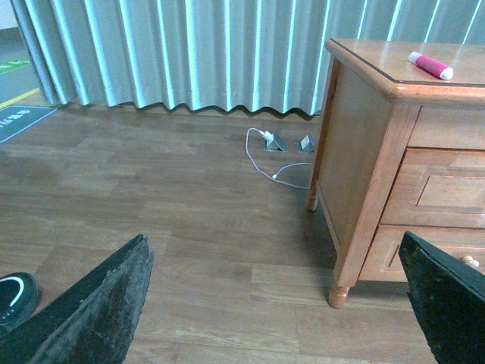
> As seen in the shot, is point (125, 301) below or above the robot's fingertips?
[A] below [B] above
A
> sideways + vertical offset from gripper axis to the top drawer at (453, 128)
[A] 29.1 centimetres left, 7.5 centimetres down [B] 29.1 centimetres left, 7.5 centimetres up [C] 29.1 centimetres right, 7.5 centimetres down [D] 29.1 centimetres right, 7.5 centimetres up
C
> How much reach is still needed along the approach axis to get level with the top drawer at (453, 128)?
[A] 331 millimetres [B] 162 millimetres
A
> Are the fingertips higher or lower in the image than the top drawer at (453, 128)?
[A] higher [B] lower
B
